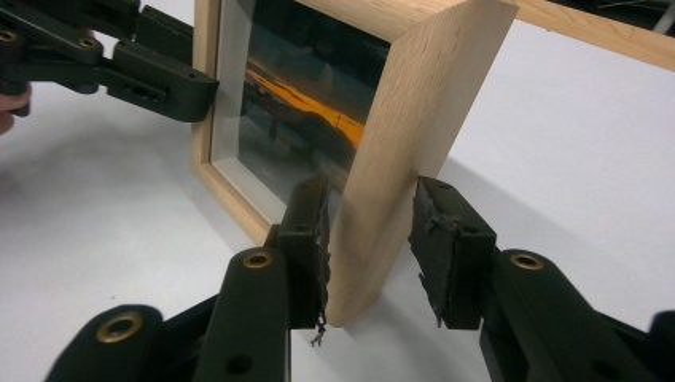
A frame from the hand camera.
true distance point (417,81) to point (370,258): 6 centimetres
measured distance point (395,261) to point (139,300): 12 centimetres
point (522,222) distance from viewpoint: 18 centimetres
point (139,300) minus point (303,24) depth: 5 centimetres
proximity winner point (417,81) vs point (395,261): point (417,81)
sensor-to-point (370,258) distance: 11 centimetres
